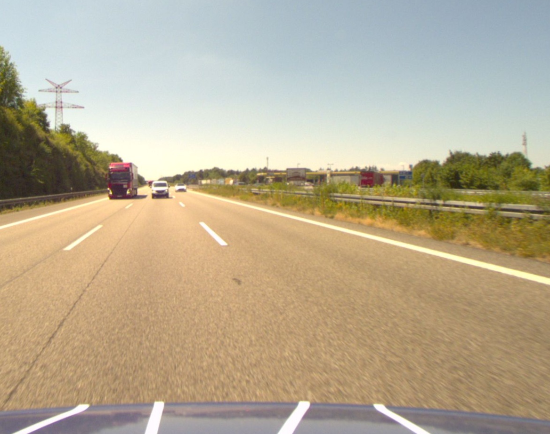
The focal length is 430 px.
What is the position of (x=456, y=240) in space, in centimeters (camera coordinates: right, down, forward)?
(399, 50, 1169)

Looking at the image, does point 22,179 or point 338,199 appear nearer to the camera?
point 338,199

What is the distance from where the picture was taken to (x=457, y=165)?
253 feet

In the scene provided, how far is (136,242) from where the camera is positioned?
1146 centimetres

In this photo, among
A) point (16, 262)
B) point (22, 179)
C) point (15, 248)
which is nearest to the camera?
point (16, 262)

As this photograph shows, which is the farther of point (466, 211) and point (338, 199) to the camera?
point (338, 199)

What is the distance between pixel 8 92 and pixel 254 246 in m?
40.1

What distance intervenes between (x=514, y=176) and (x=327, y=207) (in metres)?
56.4

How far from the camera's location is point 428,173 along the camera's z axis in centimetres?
8460

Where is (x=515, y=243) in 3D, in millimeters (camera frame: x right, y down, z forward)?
(4540, 474, 10316)

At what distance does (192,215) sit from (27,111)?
1510 inches

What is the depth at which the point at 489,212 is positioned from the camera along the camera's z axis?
12235 millimetres

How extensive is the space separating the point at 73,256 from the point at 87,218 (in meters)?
10.8

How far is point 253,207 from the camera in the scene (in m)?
25.4

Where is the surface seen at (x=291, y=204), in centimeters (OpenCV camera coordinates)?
(58, -74, 2490)

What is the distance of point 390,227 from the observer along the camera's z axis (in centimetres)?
1431

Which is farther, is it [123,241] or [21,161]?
[21,161]

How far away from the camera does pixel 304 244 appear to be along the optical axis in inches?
431

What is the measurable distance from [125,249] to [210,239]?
2580mm

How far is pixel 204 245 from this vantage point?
10901 millimetres

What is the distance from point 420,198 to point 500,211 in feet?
13.1

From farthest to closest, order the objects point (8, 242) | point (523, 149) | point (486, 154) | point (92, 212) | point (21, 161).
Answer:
point (486, 154)
point (523, 149)
point (21, 161)
point (92, 212)
point (8, 242)

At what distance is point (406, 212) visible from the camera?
16.4 meters
